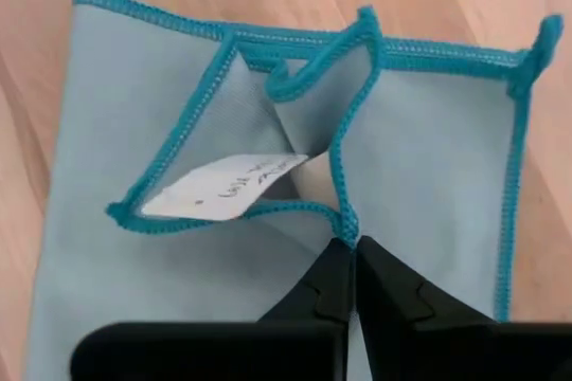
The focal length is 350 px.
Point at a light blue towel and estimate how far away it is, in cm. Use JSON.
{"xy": [193, 91], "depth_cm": 13.9}
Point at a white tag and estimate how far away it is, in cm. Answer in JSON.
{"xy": [212, 195], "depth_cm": 11.8}
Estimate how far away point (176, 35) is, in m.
0.141
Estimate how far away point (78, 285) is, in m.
0.139
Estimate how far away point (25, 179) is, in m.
0.144
